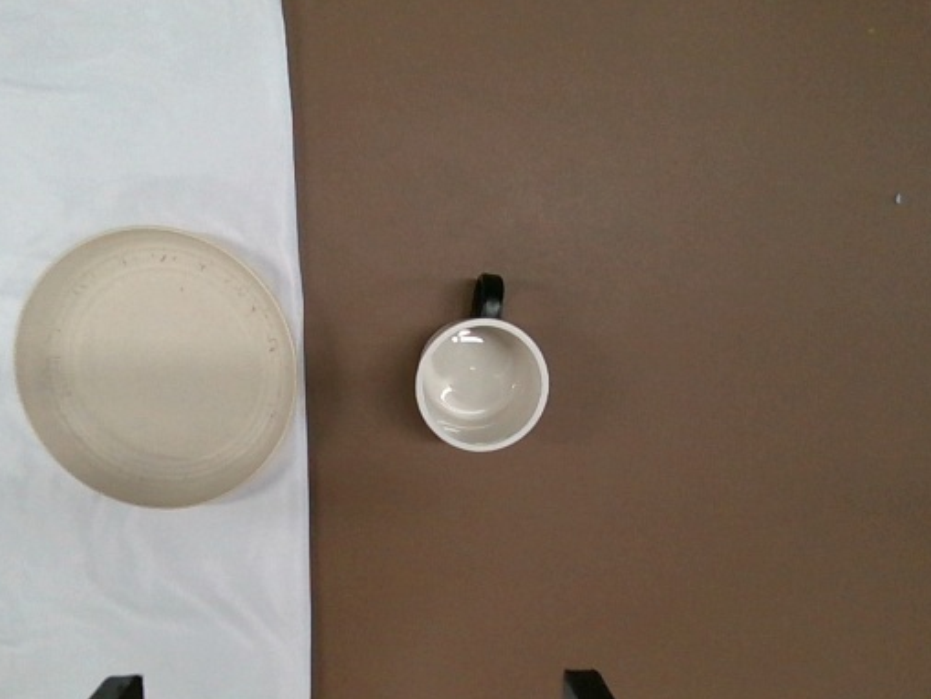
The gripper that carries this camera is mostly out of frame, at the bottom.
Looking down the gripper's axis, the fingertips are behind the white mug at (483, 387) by 43 cm.
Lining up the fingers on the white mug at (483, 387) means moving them 8 cm to the right and 4 cm up.
